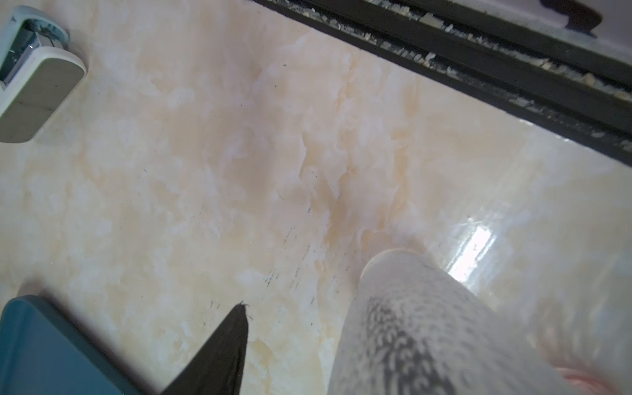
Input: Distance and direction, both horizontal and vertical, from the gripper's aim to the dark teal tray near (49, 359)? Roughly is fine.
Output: Needs 26 cm to the left and 15 cm down to point at the dark teal tray near (49, 359).
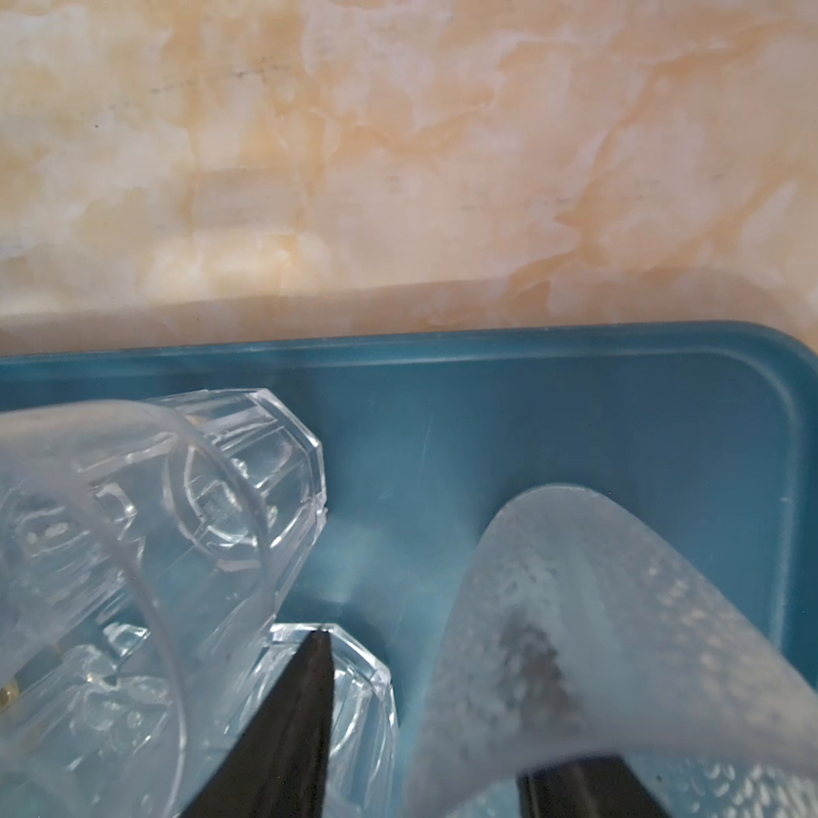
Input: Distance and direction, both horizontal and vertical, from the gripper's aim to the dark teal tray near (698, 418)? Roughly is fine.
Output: Needs 8 cm to the right and 2 cm up to point at the dark teal tray near (698, 418).
